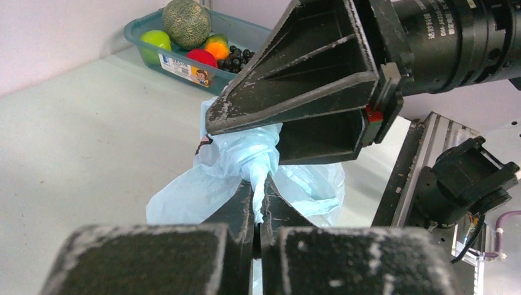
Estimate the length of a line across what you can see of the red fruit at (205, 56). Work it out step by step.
Actual size ≈ 6.0 cm
Edge pixels: (190, 51), (216, 61)
Size in the image = √((216 - 190)² + (61 - 51)²) = 28 px
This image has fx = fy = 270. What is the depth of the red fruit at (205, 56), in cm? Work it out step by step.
Distance = focal length × actual size / size in the image = 270 × 6.0 / 28 = 57.9 cm
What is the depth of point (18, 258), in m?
0.327
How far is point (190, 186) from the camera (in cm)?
15.7
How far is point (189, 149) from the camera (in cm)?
48.2
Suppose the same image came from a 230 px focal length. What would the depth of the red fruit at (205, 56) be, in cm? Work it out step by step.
Distance = focal length × actual size / size in the image = 230 × 6.0 / 28 = 49.3 cm
